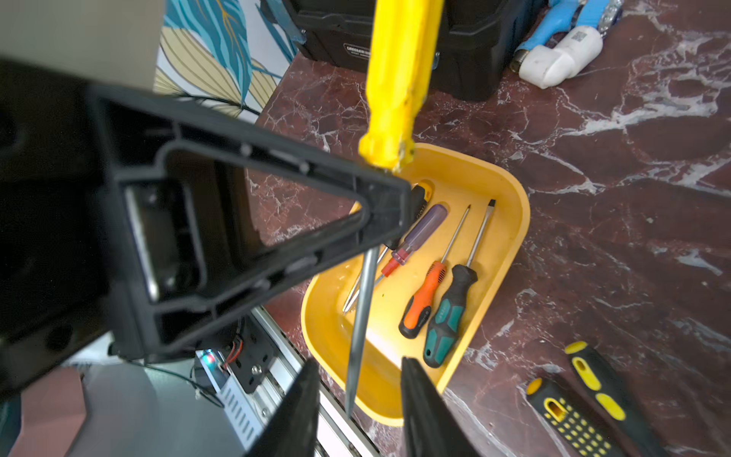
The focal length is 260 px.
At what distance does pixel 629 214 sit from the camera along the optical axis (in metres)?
0.240

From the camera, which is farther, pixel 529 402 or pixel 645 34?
pixel 645 34

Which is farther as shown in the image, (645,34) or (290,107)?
(290,107)

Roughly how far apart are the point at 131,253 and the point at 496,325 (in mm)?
293

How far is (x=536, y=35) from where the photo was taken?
0.994 feet

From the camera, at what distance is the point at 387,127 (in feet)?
0.236

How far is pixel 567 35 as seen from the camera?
27.9cm

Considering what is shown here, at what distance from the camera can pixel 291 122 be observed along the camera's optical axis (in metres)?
0.500

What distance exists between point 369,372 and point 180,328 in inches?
9.79

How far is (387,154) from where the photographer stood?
0.074m

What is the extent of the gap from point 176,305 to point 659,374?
0.334m

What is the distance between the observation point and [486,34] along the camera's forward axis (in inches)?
9.35

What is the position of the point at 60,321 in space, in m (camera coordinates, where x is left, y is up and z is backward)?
(0.073, -0.022, -0.063)

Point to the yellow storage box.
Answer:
(510, 238)

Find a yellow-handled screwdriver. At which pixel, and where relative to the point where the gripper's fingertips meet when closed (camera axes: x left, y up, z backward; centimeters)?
(399, 79), offset (-1.0, 8.7, 2.7)

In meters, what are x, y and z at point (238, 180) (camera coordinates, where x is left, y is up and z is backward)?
(0.043, 0.015, -0.092)

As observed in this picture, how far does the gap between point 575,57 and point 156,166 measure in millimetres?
378

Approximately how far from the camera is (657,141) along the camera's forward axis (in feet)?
0.806

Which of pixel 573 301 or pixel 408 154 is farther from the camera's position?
pixel 573 301
